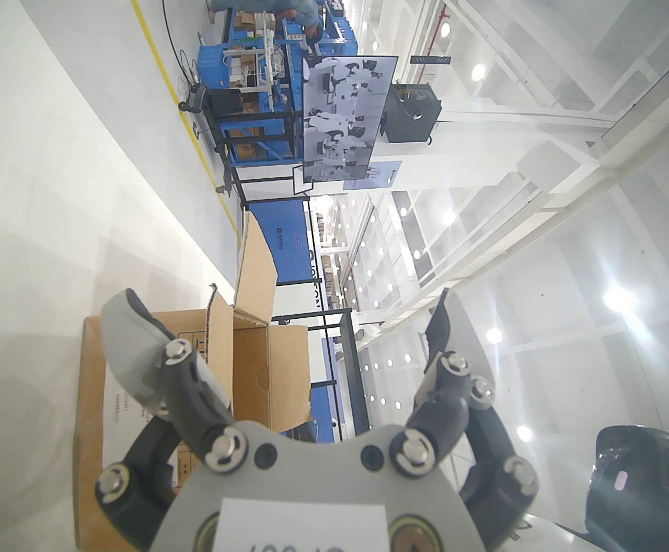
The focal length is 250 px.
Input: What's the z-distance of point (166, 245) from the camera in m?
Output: about 0.43 m
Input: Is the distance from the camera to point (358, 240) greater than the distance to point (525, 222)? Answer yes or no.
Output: yes
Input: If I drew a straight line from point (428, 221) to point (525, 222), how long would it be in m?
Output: about 1.65 m
